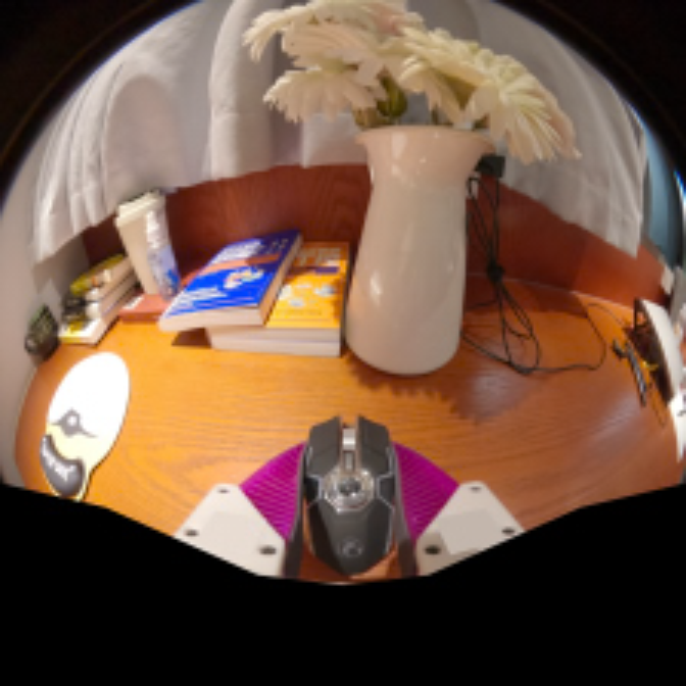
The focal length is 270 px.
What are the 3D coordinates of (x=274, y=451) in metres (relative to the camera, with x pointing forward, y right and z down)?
(0.202, -0.057, 0.090)

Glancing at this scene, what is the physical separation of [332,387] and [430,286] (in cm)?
12.9

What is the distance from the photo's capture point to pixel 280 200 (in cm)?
37.2

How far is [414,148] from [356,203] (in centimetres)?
25.7

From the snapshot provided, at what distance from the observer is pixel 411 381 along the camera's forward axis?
256 mm

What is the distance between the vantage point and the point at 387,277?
214 millimetres

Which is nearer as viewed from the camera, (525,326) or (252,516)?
(252,516)

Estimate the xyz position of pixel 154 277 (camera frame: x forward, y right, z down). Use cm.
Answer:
(30.4, -27.0, -9.3)

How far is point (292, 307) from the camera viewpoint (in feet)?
0.932

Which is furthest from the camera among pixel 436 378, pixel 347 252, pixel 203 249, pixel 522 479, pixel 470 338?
pixel 203 249

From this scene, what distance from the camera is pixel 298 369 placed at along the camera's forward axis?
10.68 inches

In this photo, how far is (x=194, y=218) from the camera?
0.384m

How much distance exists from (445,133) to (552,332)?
0.339 m

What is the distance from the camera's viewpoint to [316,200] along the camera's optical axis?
14.68 inches

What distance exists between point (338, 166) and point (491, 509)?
41.9 centimetres

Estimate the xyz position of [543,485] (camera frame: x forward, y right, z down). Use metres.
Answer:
(0.157, 0.177, 0.127)

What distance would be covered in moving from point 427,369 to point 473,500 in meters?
0.178

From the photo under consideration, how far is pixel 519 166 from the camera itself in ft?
0.790

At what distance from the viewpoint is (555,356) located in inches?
10.73

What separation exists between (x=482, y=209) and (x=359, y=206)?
19.3 centimetres

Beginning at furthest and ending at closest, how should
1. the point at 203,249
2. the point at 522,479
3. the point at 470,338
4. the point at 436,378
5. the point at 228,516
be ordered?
the point at 203,249
the point at 470,338
the point at 436,378
the point at 522,479
the point at 228,516

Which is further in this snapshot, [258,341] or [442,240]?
[258,341]
